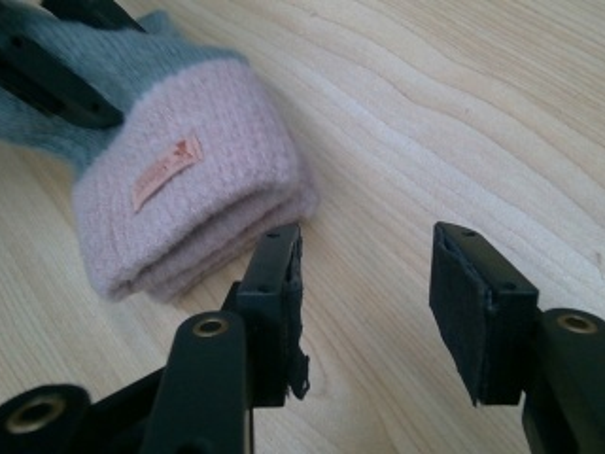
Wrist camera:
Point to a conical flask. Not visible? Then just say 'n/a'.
n/a
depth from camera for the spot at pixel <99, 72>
15.7 cm
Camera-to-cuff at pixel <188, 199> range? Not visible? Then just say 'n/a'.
13.4 cm
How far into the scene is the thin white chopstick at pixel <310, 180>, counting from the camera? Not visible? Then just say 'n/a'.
n/a
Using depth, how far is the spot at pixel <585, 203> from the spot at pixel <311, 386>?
12.3 cm
